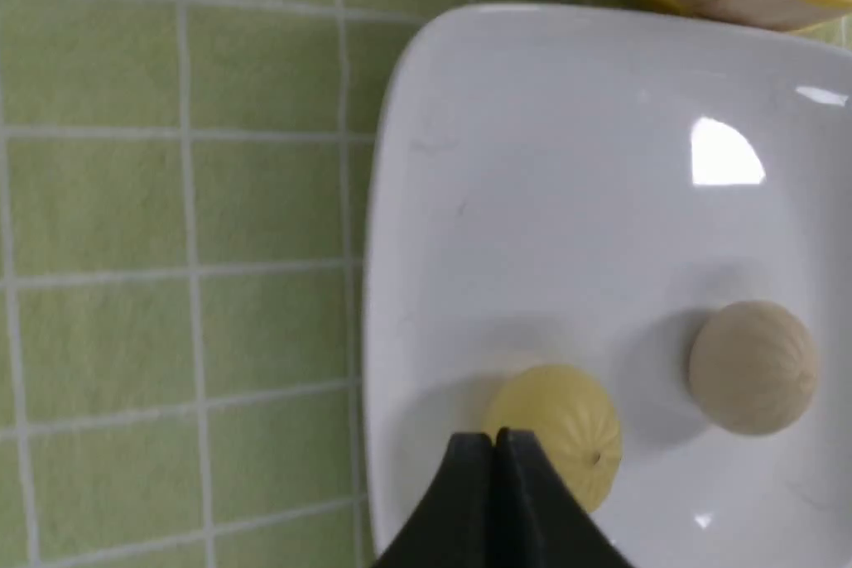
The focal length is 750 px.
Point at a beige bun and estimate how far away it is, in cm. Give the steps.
Position in the image: (753, 367)
Endpoints: (752, 300), (752, 435)
Apparent size = 435 - 300 = 135 px
Real size: about 5.3 cm
Depth = focal length * real size / apparent size = 750 * 5.3 / 135 = 29.4 cm
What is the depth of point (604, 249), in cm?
29.0
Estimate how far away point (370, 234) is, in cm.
23.2
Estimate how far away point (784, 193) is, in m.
0.329
